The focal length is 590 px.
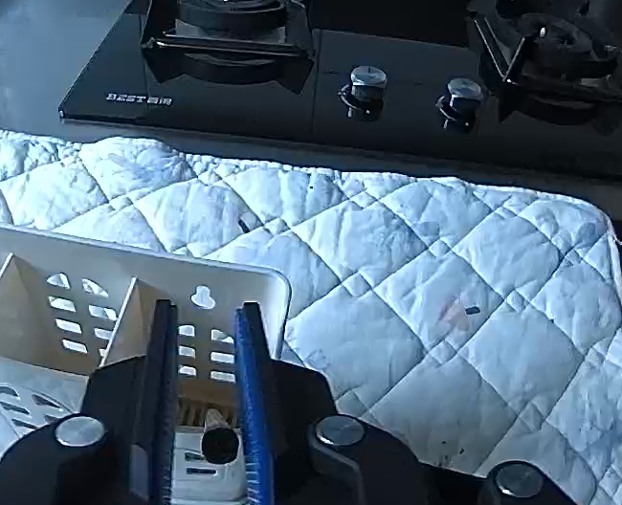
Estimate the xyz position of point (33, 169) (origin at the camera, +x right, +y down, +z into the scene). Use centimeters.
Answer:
(-24.1, -6.9, 46.9)

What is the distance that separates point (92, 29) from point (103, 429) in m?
0.734

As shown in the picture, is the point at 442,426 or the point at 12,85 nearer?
the point at 442,426

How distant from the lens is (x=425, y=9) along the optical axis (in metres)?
0.808

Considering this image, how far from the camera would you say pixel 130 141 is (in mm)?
493

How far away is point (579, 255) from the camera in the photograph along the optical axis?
46.7cm

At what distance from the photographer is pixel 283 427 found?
0.088 m

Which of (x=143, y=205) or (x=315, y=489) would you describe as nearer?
(x=315, y=489)

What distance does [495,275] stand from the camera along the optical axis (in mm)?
443

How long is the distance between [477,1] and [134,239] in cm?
61.3

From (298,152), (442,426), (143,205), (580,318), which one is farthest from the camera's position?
(298,152)

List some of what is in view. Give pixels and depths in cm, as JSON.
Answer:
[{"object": "quilted white cloth", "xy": [440, 288], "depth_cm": 42.9}, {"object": "white slotted utensil caddy", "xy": [48, 317], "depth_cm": 27.8}]

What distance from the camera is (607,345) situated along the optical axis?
1.329 ft

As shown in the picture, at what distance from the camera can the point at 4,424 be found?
0.256 metres

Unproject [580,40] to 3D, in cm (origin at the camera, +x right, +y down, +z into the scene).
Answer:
(37.0, -26.2, 69.0)

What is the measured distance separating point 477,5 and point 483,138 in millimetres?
287

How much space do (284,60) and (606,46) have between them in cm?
42.8

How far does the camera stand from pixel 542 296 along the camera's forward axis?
434 millimetres
